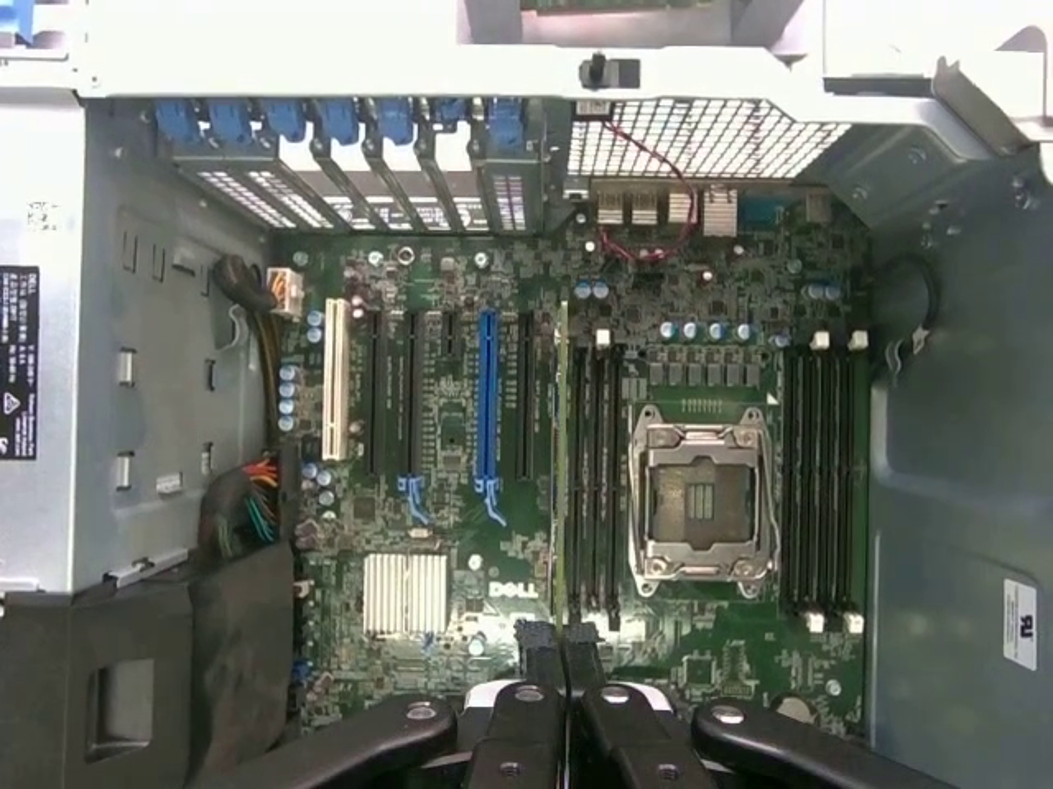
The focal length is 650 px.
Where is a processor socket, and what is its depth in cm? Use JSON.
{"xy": [700, 477], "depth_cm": 34.6}
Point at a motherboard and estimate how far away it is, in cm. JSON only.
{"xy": [660, 378], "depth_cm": 34.7}
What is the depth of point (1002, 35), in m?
0.222
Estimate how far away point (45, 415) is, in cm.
21.1
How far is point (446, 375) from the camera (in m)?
0.354
